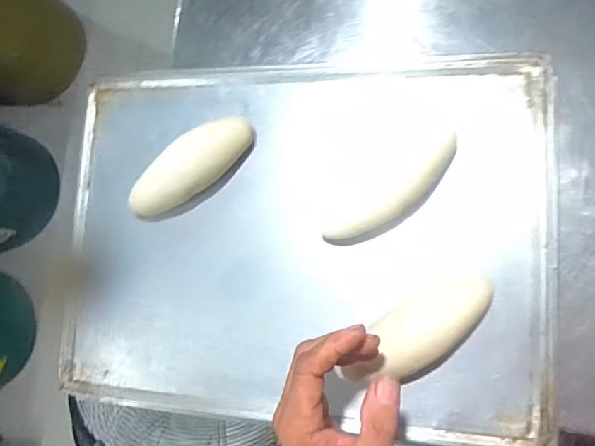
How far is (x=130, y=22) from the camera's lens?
5.028 feet

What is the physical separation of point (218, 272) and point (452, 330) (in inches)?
8.77

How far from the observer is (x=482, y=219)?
0.392 meters

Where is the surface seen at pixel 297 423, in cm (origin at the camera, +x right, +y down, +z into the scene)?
(0.0, 12.5, 28.1)

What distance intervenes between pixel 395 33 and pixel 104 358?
0.435 meters

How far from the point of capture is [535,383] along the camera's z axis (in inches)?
14.48

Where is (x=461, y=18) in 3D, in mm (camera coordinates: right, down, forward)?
(156, -195, 431)

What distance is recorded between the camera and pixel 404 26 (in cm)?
44.2

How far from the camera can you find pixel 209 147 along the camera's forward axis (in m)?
0.438

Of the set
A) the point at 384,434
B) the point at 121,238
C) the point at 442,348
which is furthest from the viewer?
the point at 121,238

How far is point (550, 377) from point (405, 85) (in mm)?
277

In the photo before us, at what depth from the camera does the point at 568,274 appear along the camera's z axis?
15.01 inches

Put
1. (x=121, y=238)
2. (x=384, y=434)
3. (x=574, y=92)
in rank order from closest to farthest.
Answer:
(x=384, y=434) → (x=574, y=92) → (x=121, y=238)

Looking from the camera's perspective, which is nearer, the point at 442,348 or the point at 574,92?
the point at 442,348

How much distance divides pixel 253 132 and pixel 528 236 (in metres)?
0.268

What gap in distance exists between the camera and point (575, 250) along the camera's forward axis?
15.08 inches

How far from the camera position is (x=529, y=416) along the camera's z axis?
1.196 feet

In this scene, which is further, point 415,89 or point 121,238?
point 121,238

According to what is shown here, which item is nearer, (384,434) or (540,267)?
(384,434)

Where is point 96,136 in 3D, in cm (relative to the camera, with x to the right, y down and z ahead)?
(-21.6, -9.3, 48.6)

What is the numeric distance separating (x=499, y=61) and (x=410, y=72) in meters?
0.078

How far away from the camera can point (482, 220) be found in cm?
39.2

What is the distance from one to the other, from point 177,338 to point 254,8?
1.155 feet
